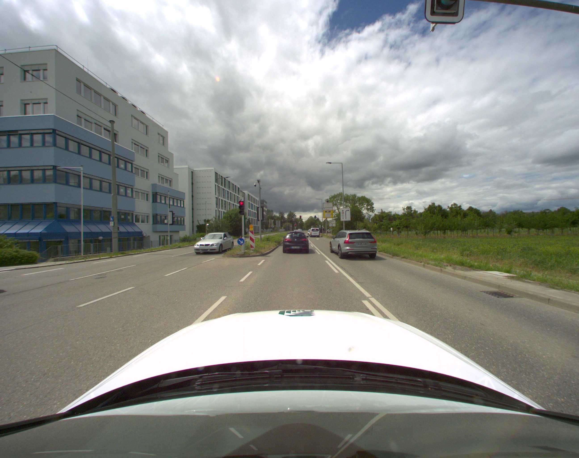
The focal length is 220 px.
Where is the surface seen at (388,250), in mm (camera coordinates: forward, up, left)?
(11985, -1264, -5228)

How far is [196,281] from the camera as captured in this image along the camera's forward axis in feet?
21.8

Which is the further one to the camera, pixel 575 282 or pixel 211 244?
pixel 211 244

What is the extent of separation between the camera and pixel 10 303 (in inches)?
196

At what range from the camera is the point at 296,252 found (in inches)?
557

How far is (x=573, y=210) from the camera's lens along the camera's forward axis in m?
39.6

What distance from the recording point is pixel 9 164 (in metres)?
22.0

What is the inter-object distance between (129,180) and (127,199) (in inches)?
106

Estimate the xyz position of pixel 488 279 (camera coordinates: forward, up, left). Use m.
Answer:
(5.59, -1.33, -5.03)

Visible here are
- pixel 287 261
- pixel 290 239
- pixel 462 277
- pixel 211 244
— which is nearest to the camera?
pixel 462 277

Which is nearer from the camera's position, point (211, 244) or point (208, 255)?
point (208, 255)

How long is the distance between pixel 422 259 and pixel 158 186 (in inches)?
1625

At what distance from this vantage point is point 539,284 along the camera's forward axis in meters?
5.07

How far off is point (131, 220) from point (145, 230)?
12.7 ft

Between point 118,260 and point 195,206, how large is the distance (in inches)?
2000

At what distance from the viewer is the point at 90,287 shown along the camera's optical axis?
6420 millimetres

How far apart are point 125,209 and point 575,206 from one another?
83524mm

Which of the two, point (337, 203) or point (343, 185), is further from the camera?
point (337, 203)

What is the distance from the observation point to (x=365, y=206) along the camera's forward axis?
62095mm

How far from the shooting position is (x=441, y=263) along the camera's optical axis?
24.8 ft

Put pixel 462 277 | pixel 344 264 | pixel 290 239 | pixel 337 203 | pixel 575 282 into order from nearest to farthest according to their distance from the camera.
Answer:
1. pixel 575 282
2. pixel 462 277
3. pixel 344 264
4. pixel 290 239
5. pixel 337 203

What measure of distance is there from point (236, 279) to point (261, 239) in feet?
46.1

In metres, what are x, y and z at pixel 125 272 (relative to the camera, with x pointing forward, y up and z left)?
(8.68, -1.76, 6.74)
